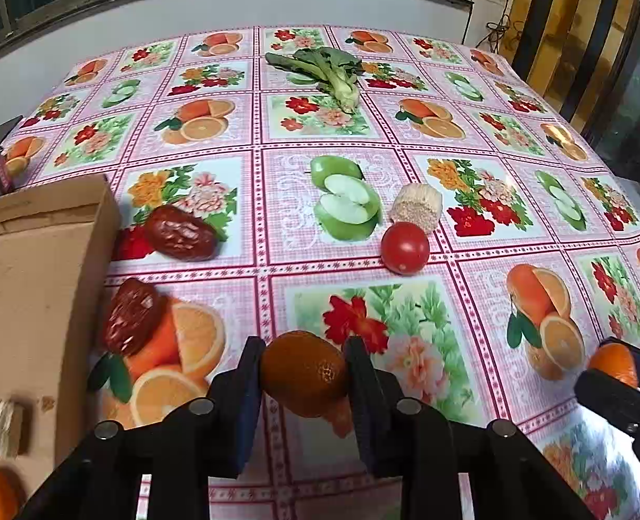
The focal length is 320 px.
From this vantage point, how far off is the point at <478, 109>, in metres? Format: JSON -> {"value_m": 0.363}
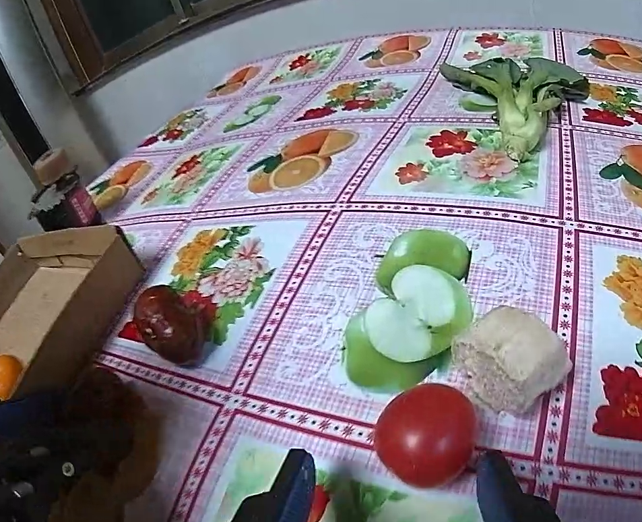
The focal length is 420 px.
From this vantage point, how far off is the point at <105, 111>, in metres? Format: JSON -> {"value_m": 1.800}
